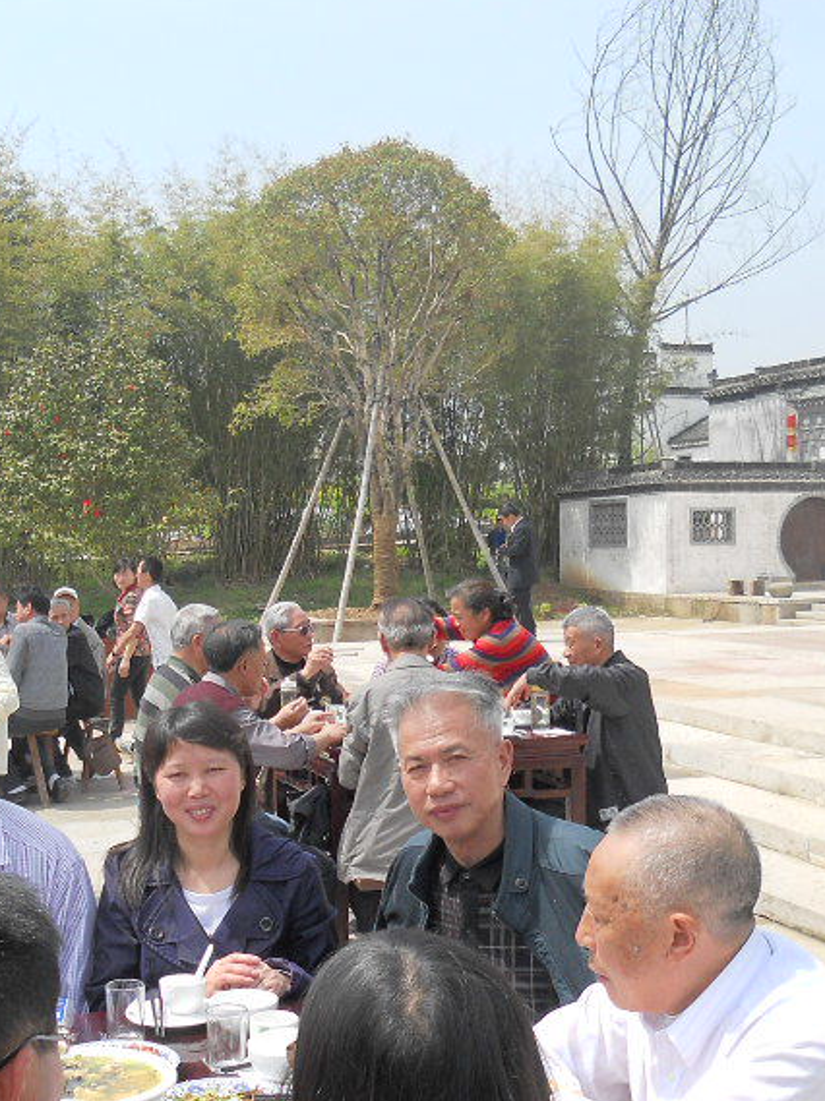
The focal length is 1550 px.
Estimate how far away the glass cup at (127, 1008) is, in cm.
254.8
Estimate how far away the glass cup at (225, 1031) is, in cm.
239.9
